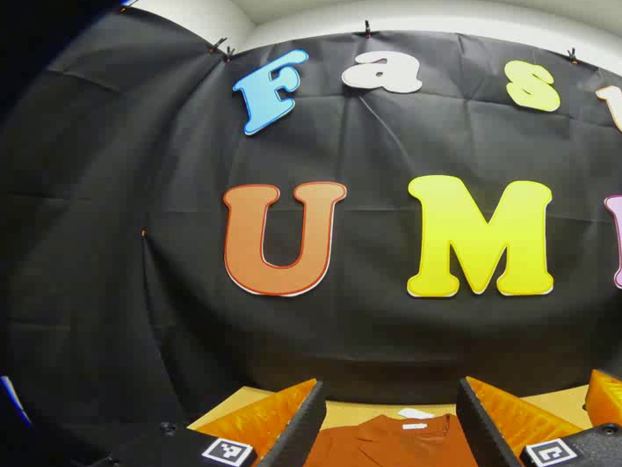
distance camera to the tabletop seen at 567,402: 349 mm
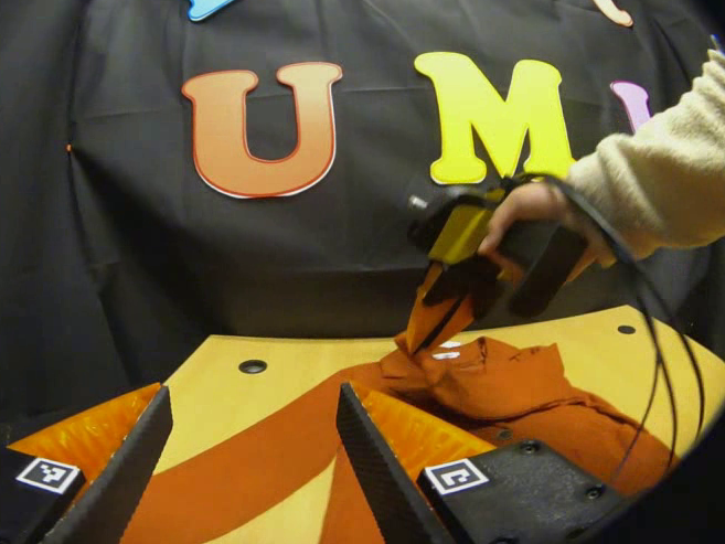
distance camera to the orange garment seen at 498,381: 508 mm
